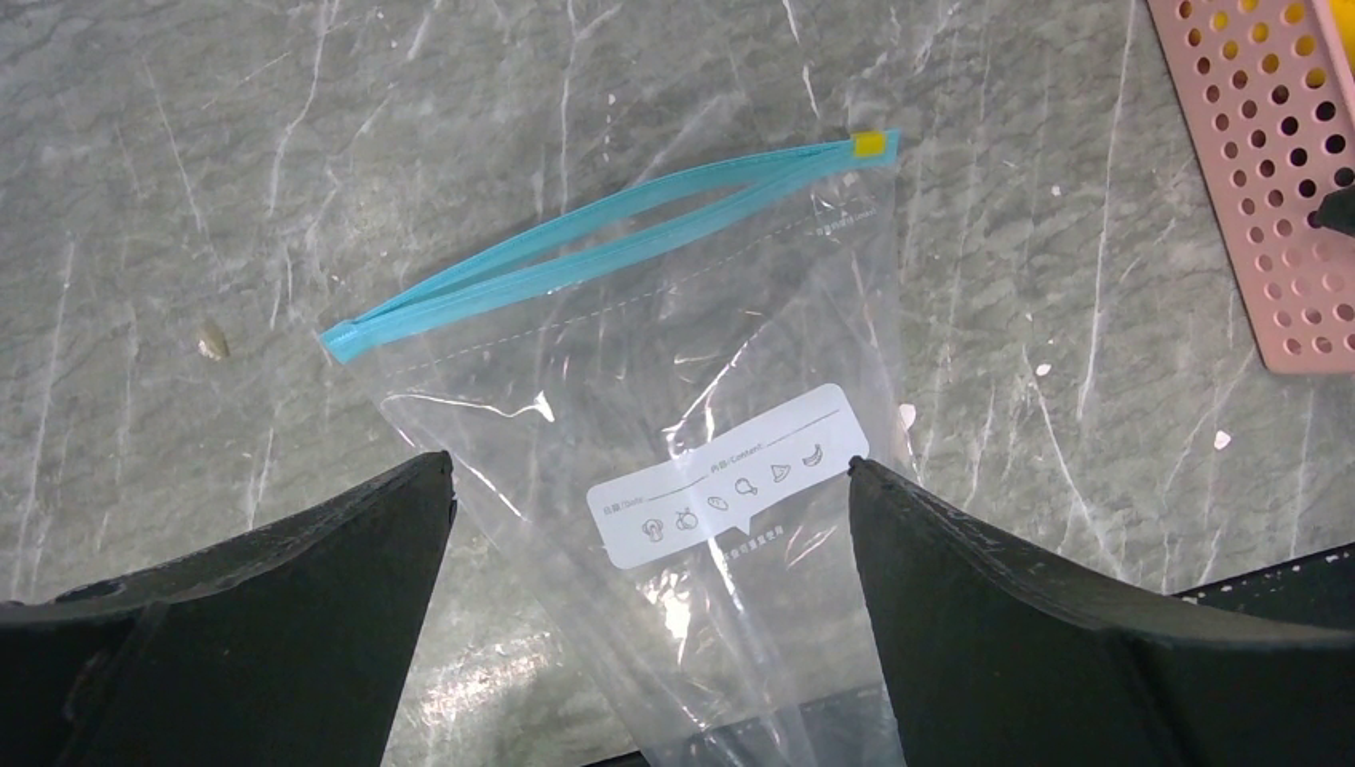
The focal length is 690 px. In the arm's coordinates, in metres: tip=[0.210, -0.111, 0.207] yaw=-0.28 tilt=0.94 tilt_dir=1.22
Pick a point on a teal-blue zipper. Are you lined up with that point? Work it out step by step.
Teal-blue zipper: pixel (472, 288)
Going straight down, the gripper lands at: (628, 442)
Error right in the picture ≈ -0.065 m
Error up in the picture ≈ 0.063 m
Picture right, in the arm's axes = (cos(yaw), sin(yaw)) = (cos(-0.28), sin(-0.28)) = (0.961, -0.276)
Picture up, in the arm's axes = (-sin(yaw), cos(yaw)) = (0.276, 0.961)
Move = error right × picture right + error up × picture up = -0.065 × (0.961, -0.276) + 0.063 × (0.276, 0.961) = (-0.045, 0.078) m
New position = tip + move = (0.210, -0.111) + (-0.045, 0.078) = (0.165, -0.033) m
Distance to move = √((-0.045)² + 0.078²) = 0.090 m
Lined up (within 0.02 m)? 0.090 ≥ 0.02, so no
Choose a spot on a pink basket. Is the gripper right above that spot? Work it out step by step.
Pink basket: pixel (1263, 80)
Going straight down, the gripper lands at: (628, 442)
Error right in the picture ≈ 0.288 m
Error up in the picture ≈ 0.168 m
Picture right, in the arm's axes = (cos(yaw), sin(yaw)) = (cos(-0.28), sin(-0.28)) = (0.961, -0.276)
Picture up, in the arm's axes = (-sin(yaw), cos(yaw)) = (0.276, 0.961)
Move = error right × picture right + error up × picture up = 0.288 × (0.961, -0.276) + 0.168 × (0.276, 0.961) = (0.323, 0.082) m
New position = tip + move = (0.210, -0.111) + (0.323, 0.082) = (0.533, -0.029) m
Distance to move = √(0.323² + 0.082²) = 0.333 m
Lined up (within 0.02 m)? 0.333 ≥ 0.02, so no
